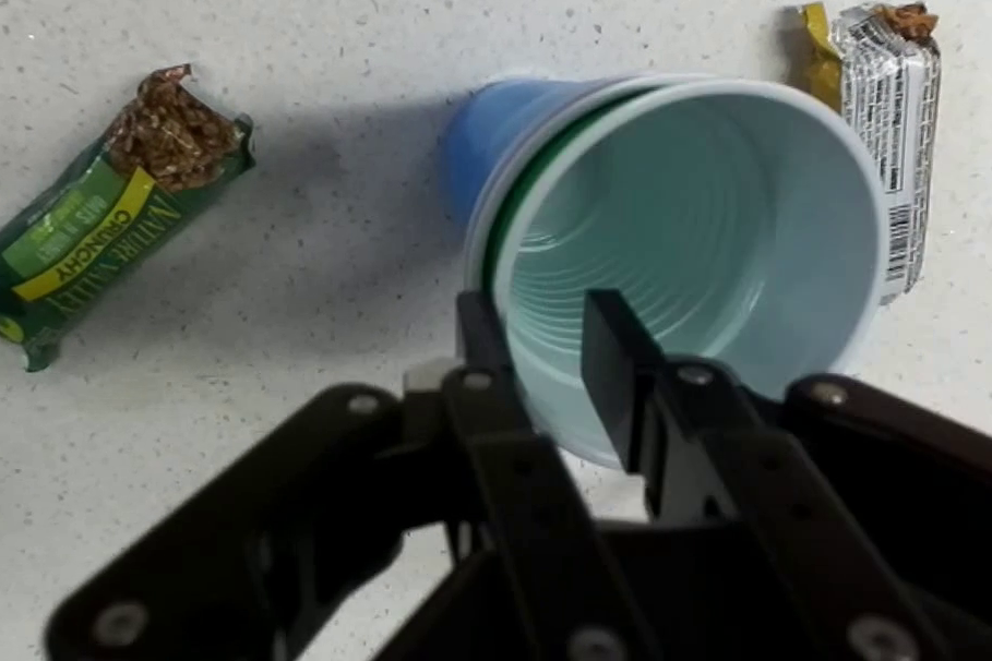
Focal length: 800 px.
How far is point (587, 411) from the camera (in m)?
0.21
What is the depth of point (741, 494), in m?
0.09
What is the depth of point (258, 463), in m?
0.11
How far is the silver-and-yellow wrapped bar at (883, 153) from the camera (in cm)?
30.8
